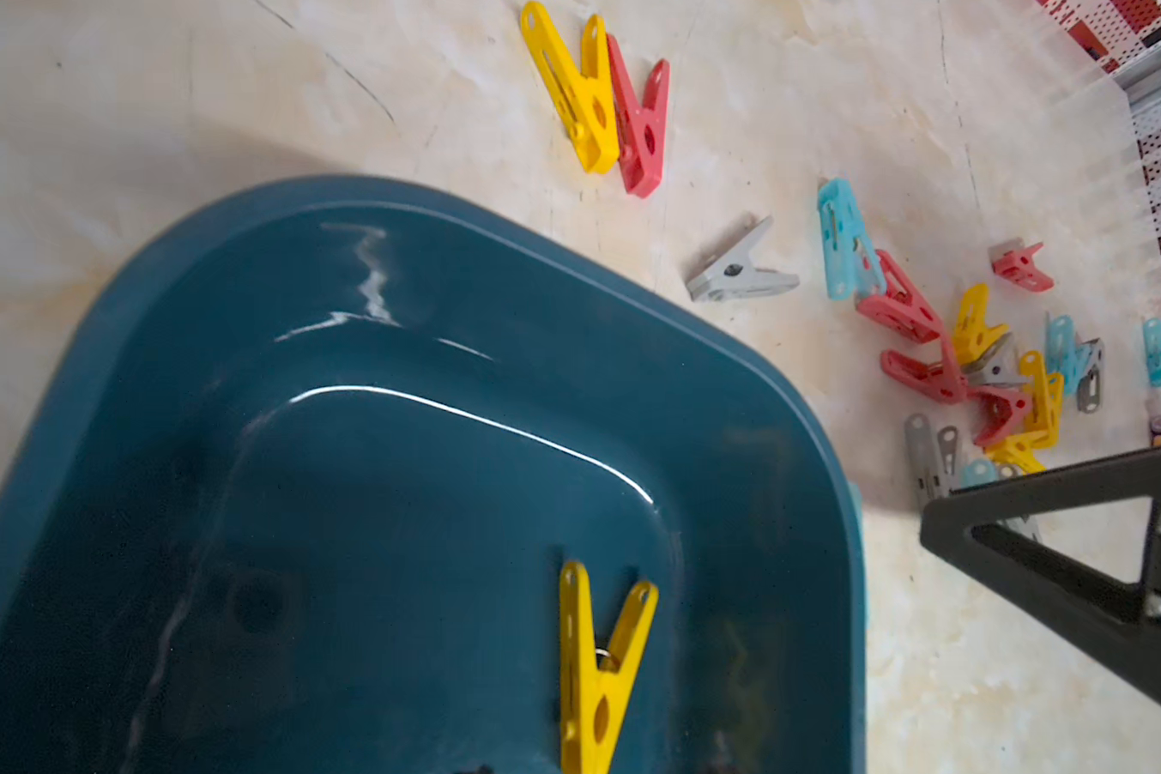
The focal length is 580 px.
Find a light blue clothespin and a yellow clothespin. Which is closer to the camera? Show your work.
Light blue clothespin: pixel (849, 254), depth ≈ 26.8 cm
Yellow clothespin: pixel (580, 93), depth ≈ 20.0 cm
Depths: 20.0 < 26.8
Closer to the camera: yellow clothespin
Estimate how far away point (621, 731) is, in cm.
17.5
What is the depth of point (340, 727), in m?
0.139
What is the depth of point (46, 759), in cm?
9.2
